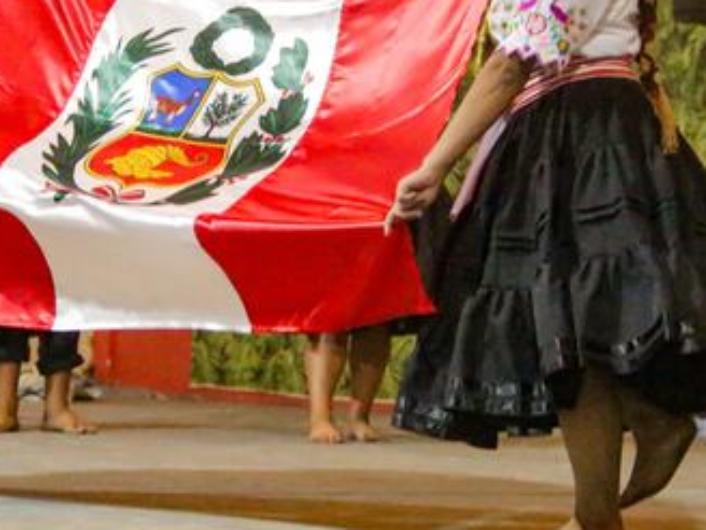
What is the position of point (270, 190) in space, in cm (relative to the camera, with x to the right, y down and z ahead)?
(-16, -14, 527)

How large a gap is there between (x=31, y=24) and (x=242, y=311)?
98cm

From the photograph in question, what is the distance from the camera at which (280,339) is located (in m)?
11.1

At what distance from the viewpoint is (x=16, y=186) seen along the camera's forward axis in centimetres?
538

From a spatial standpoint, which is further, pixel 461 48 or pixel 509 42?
pixel 461 48

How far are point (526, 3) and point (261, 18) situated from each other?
4.17 feet

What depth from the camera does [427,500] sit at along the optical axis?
233 inches

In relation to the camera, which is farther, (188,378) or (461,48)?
(188,378)

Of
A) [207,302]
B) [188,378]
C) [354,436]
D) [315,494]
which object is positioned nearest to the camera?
[207,302]

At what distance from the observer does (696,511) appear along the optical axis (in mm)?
5884

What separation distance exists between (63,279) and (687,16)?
16.3ft

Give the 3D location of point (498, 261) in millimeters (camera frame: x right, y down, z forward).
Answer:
(242, -6, 4549)

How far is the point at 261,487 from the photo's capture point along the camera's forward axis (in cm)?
626

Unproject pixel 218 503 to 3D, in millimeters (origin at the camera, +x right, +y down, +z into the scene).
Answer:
(-281, 497, 5682)

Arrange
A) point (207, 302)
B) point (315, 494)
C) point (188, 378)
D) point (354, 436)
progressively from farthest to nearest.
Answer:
point (188, 378) → point (354, 436) → point (315, 494) → point (207, 302)

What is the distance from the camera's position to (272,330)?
5076 mm

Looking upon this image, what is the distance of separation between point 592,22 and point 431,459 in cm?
315

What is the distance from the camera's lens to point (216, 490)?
6135mm

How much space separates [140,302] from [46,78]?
2.17 feet

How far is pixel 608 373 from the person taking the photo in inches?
177

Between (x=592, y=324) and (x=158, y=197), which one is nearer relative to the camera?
(x=592, y=324)

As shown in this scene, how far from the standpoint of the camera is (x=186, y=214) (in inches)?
206

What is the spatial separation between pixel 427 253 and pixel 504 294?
3.65m
